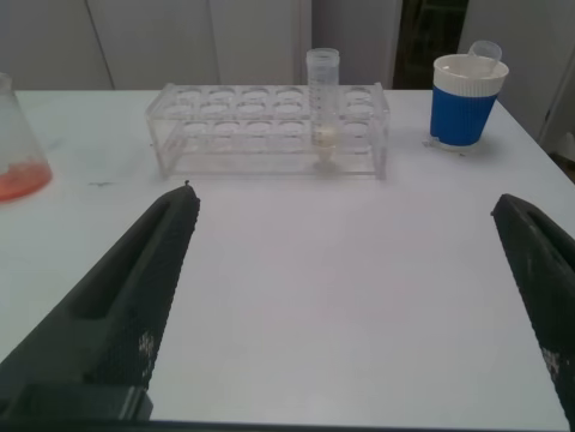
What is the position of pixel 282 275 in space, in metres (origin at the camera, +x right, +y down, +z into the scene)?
(-0.004, 0.047, 0.307)

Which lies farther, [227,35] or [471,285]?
[227,35]

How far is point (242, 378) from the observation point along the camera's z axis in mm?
244

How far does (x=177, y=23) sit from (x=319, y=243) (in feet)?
3.985

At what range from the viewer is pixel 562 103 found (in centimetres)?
143.9

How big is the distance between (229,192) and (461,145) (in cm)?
27.2

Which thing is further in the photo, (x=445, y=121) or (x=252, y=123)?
(x=445, y=121)

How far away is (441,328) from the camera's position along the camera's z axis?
0.857 feet

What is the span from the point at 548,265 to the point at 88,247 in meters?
0.347

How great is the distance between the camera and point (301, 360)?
0.250m

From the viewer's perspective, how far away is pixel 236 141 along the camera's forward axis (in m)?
0.413

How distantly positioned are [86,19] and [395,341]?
4.856ft

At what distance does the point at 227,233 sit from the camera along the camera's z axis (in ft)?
1.148

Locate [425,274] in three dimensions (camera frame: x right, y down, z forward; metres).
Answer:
(0.110, 0.046, 0.300)

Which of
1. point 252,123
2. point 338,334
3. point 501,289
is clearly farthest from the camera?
point 252,123

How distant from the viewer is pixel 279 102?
419 millimetres

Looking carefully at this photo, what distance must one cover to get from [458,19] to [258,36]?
73.93 inches

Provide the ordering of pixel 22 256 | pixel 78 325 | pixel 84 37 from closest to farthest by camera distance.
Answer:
pixel 78 325
pixel 22 256
pixel 84 37

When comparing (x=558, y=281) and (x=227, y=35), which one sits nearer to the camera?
(x=558, y=281)

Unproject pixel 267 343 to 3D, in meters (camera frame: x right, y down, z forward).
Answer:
(-0.013, 0.086, 0.261)

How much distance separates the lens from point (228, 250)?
333 mm

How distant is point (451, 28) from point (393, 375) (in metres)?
2.805

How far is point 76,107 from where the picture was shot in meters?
0.582
